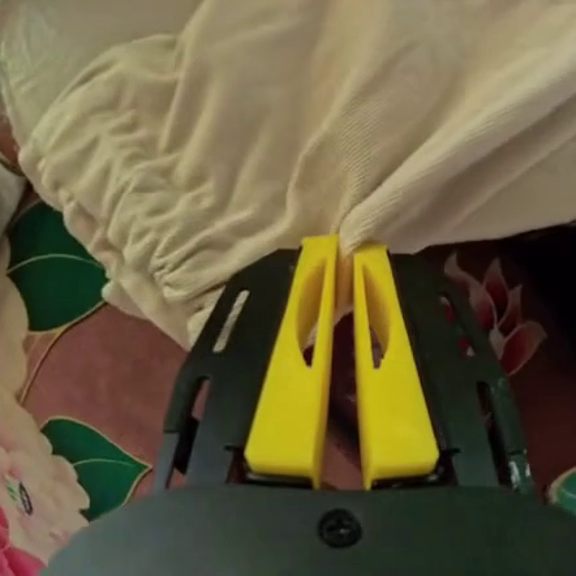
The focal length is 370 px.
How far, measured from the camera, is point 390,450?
6.5 centimetres

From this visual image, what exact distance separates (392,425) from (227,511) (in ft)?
0.116

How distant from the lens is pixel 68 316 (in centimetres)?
39.7

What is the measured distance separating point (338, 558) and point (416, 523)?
13 millimetres

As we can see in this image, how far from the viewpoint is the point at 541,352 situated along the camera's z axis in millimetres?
291

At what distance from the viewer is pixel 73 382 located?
411 mm

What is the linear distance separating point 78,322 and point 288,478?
0.407m

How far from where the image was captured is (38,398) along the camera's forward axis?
0.438 metres

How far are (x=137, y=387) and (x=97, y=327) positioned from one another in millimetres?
79

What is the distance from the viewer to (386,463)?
6.4 centimetres

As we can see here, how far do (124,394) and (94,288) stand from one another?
0.120 m

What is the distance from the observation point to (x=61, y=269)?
1.281 ft

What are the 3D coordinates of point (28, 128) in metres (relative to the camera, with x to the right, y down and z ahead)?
(-0.250, -0.137, 0.278)

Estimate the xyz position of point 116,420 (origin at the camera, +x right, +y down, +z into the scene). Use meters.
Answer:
(-0.203, 0.157, 0.400)

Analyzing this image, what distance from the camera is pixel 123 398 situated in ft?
1.283

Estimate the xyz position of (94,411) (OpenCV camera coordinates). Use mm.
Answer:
(-237, 152, 408)

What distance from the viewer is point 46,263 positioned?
1.304 ft
